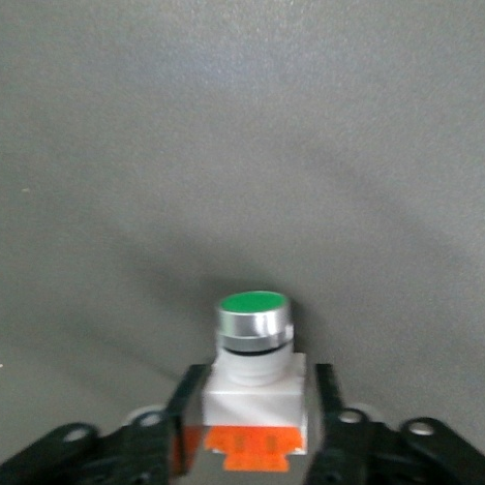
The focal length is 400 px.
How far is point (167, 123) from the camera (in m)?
0.148
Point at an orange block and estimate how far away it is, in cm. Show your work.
Pixel: (253, 449)
Opposite edges: (207, 448), (297, 448)
Span in the image = 297 - 207 = 90 px
True span ~ 3.3 cm
Distance from the camera = focal length * true span / span in the image = 400 * 3.3 / 90 = 14.7 cm
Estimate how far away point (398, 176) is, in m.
0.147
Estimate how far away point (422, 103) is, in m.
0.140
